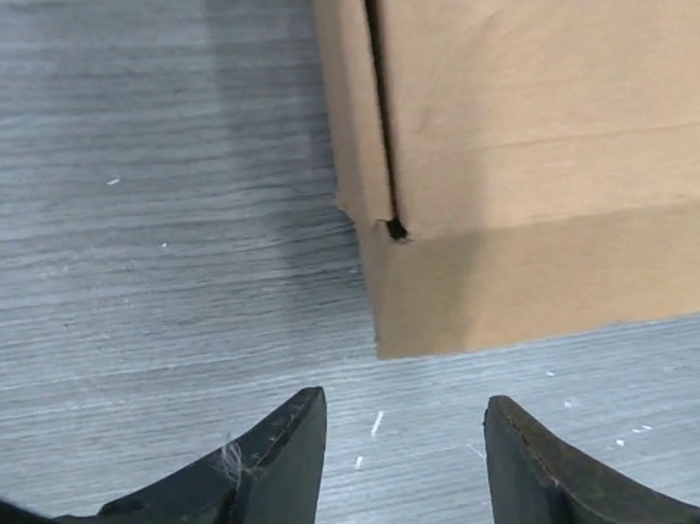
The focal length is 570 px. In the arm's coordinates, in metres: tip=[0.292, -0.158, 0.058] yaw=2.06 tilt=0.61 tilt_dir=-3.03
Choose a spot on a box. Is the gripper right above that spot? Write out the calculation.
Box: at (566, 159)
Where the gripper would land: (364, 338)
Error right in the image ≈ 0.030 m
Error up in the image ≈ 0.061 m
Image right, in the arm's axes = (cos(yaw), sin(yaw)) = (cos(2.06), sin(2.06)) = (-0.470, 0.883)
Image up, in the arm's axes = (-sin(yaw), cos(yaw)) = (-0.883, -0.470)
Move = error right * image right + error up * image up = 0.030 * (-0.470, 0.883) + 0.061 * (-0.883, -0.470) = (-0.068, -0.002) m
Goal = tip + move = (0.292, -0.158) + (-0.068, -0.002) = (0.224, -0.160) m
Distance to move = sqrt((-0.068)^2 + (-0.002)^2) = 0.068 m
Lined up (within 0.02 m)? 0.068 >= 0.02, so no
